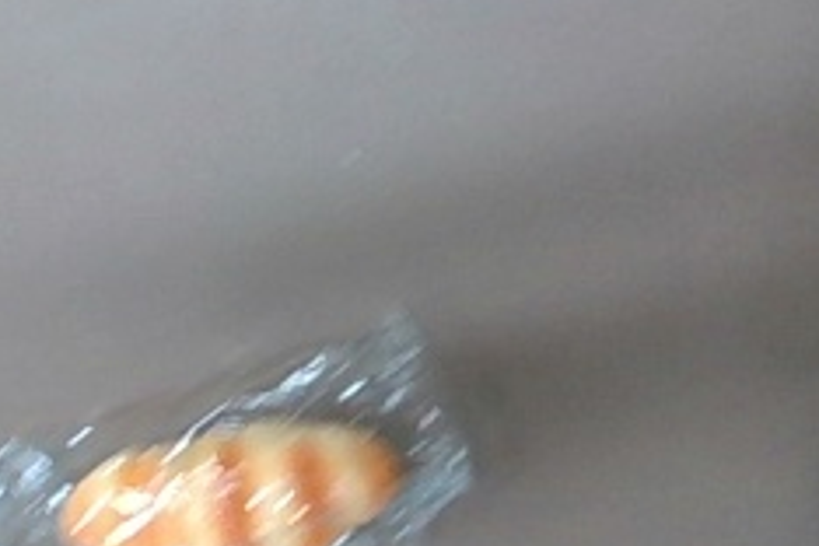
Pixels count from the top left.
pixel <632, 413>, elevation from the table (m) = 0.000
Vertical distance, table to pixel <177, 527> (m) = 0.030
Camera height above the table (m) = 0.527
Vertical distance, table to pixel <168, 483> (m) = 0.024
